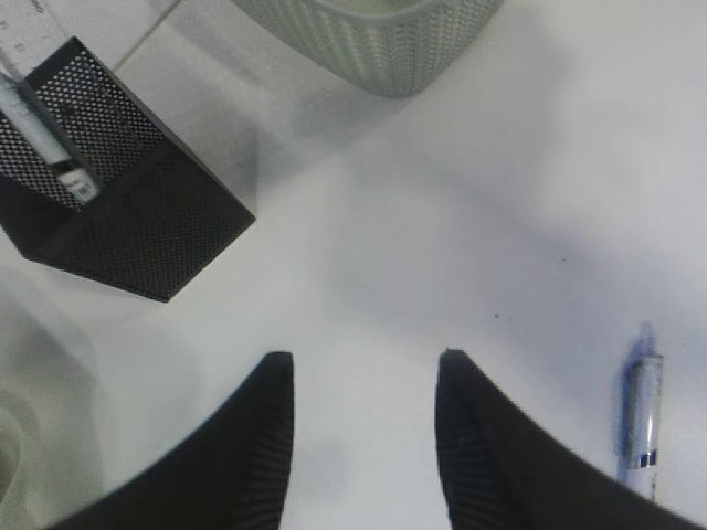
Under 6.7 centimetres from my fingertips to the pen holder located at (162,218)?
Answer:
Nope
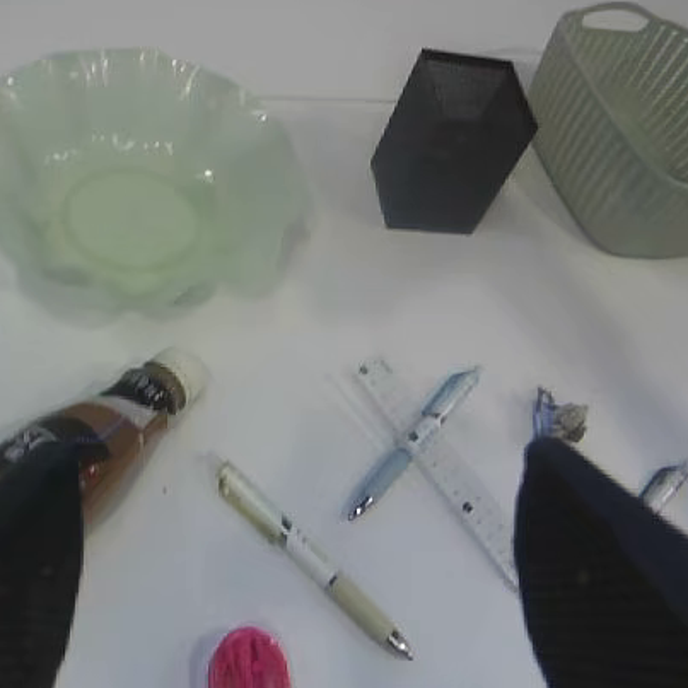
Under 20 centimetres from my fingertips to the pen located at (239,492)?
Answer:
Nope
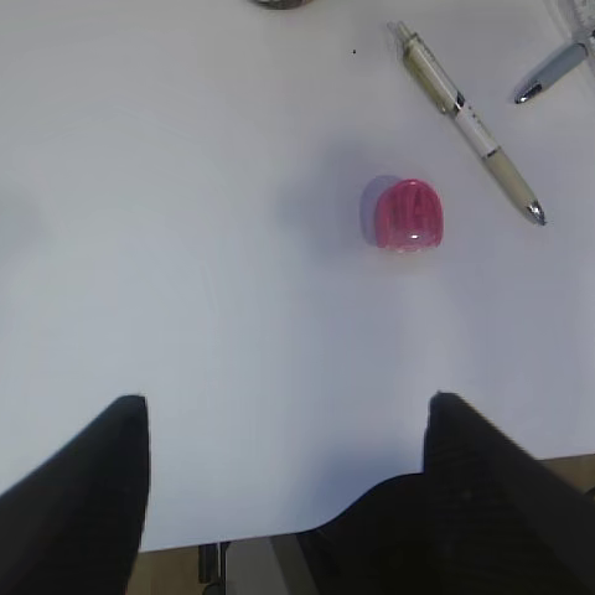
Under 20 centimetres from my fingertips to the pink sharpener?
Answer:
Nope
